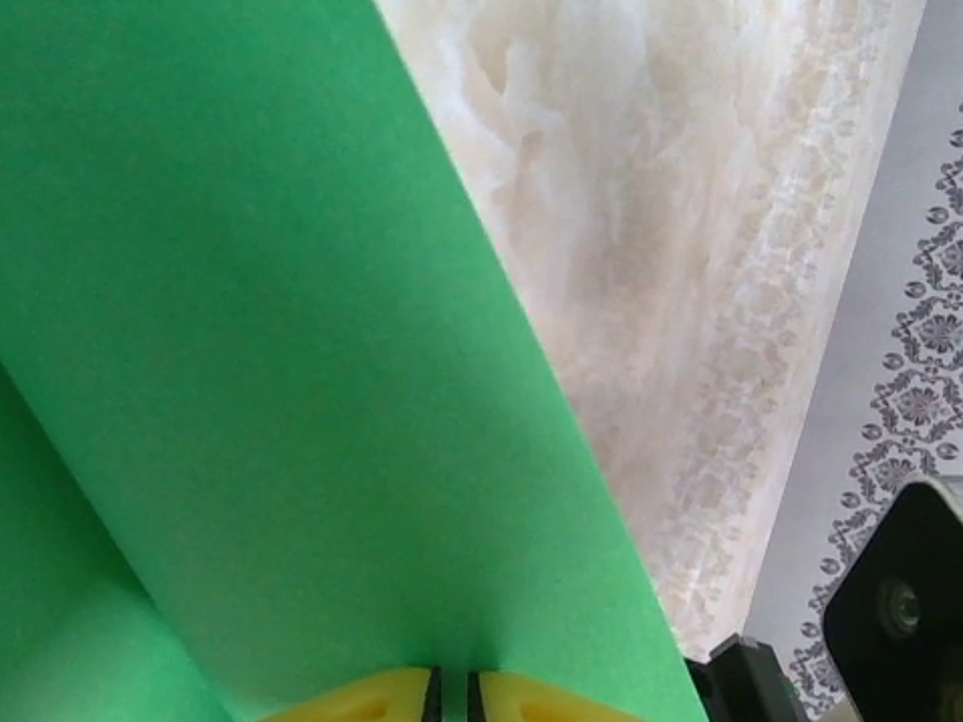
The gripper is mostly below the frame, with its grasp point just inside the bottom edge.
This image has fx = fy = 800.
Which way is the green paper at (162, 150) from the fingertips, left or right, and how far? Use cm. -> 2.6 to the left
